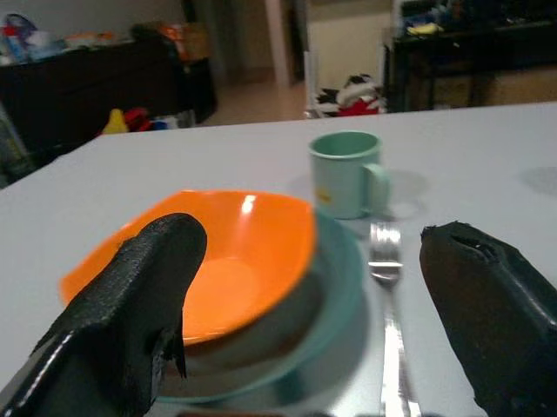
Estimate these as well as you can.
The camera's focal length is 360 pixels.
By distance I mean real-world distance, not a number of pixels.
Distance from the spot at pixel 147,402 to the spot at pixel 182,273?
Going straight from the spot at pixel 182,273 to the spot at pixel 147,402 covers 28 millimeters.
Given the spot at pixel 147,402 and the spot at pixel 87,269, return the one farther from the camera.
Seen from the camera, of the spot at pixel 147,402 and the spot at pixel 87,269 the further one is the spot at pixel 87,269.
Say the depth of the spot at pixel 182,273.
The camera sees the spot at pixel 182,273 at a depth of 85 millimeters.
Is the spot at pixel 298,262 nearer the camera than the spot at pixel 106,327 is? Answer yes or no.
No
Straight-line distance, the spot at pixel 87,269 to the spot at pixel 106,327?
The estimated distance from the spot at pixel 106,327 to the spot at pixel 87,269 is 266 millimeters.
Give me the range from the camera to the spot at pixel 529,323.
The camera sees the spot at pixel 529,323 at a depth of 60 millimeters.
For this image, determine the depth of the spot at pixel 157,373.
From the lens, the spot at pixel 157,373 is about 72 millimeters away.
